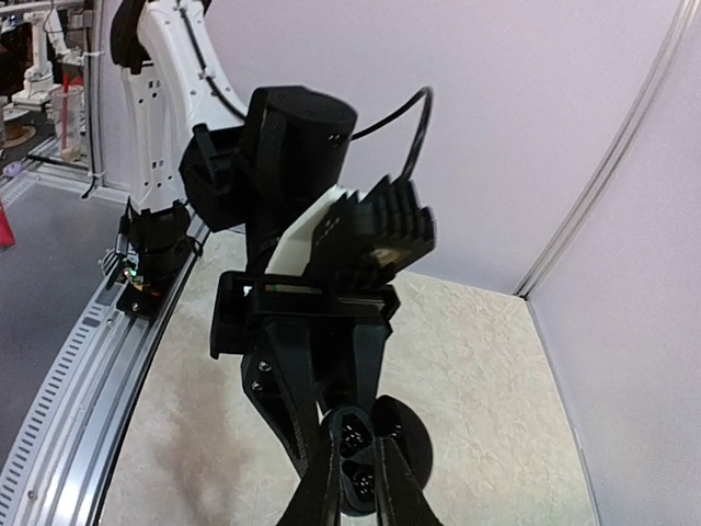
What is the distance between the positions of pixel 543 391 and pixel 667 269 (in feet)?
1.045

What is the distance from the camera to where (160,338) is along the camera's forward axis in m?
0.496

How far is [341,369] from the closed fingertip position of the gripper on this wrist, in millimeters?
94

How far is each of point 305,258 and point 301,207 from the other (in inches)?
2.26

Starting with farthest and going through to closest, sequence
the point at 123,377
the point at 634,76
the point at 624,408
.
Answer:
the point at 634,76, the point at 624,408, the point at 123,377

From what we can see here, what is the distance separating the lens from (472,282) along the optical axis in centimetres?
85.9

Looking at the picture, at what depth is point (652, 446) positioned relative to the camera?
1.300 feet

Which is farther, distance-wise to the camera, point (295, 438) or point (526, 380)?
point (526, 380)

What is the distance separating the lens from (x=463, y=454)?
479mm

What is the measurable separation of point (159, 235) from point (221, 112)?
25.3 centimetres

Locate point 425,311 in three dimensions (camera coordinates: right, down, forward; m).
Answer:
(0.138, 0.094, 0.690)

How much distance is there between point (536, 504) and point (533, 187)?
583mm

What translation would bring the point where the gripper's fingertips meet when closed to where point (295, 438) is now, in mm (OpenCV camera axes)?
(-29, 33, 73)

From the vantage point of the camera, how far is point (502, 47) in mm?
521

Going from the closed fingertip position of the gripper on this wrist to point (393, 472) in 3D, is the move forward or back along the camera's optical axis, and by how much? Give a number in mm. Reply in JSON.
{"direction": "back", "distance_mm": 21}

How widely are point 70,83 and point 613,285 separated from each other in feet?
4.050

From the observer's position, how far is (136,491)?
1.048ft

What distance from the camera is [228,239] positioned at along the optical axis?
685 mm

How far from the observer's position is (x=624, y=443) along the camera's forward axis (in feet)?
1.481

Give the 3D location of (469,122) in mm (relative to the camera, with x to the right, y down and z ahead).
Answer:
(209, -248, 613)

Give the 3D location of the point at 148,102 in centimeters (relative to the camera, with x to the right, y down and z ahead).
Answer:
(-24.4, -19.0, 37.4)

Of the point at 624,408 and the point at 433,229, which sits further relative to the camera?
the point at 624,408

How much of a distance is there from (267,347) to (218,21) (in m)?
0.579

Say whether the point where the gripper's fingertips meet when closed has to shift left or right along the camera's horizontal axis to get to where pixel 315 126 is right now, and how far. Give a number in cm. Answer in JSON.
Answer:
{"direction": "left", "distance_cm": 2.1}

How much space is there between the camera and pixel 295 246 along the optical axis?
17.8 centimetres

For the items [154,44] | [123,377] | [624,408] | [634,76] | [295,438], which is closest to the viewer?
[295,438]

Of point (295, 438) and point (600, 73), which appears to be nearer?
point (295, 438)
